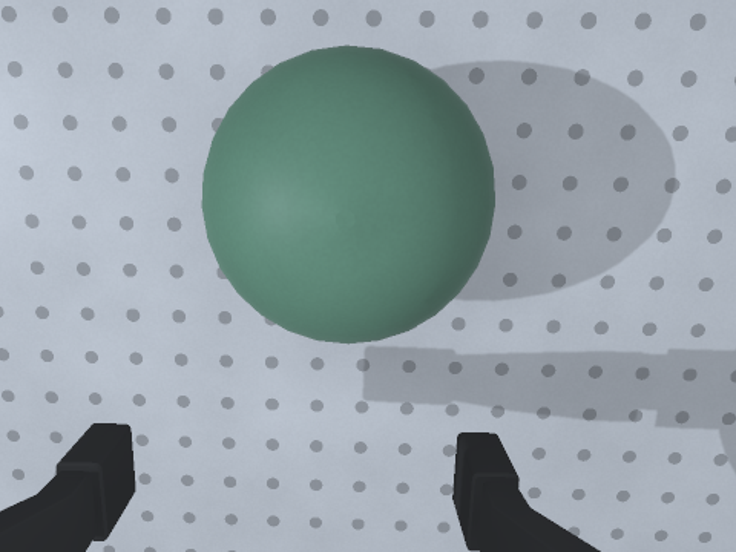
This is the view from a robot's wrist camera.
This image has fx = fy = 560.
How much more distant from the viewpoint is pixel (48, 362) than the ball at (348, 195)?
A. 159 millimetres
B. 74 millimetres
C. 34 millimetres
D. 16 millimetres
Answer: B
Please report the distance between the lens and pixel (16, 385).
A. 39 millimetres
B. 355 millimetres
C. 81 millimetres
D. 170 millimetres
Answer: D
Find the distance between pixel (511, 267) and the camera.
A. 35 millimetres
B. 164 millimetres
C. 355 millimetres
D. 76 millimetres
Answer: B
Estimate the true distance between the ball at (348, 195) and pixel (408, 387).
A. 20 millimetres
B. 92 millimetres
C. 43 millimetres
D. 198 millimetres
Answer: B
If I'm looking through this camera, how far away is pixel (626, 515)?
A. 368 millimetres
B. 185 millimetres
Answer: B
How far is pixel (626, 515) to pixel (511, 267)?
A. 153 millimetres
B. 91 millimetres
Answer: B
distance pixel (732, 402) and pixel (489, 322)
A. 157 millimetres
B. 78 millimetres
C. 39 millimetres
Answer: B
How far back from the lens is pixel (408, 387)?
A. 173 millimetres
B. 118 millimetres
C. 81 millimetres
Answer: A
